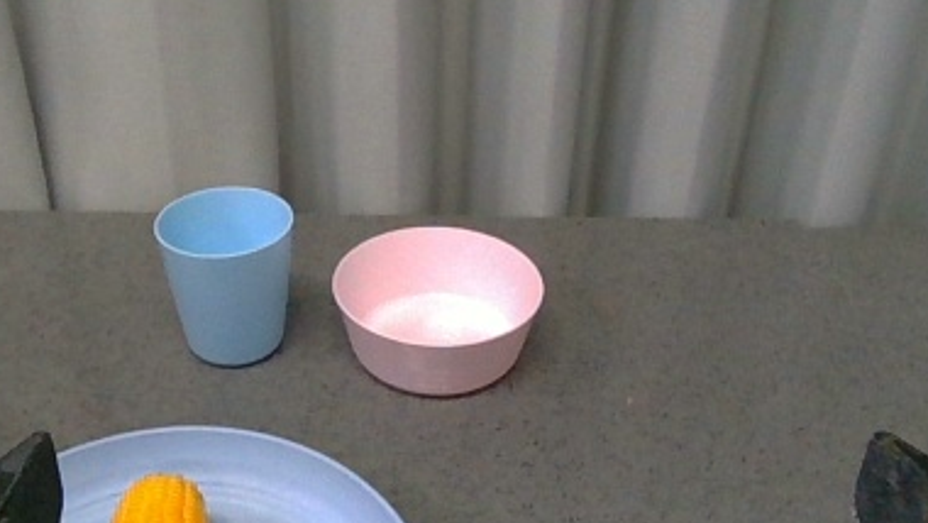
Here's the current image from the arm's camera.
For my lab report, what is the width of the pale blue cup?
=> About 67 mm, judging by the image.
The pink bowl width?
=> The pink bowl: about 113 mm.
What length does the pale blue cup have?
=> My estimate is 105 mm.
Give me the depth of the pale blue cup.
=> Estimated at 582 mm.
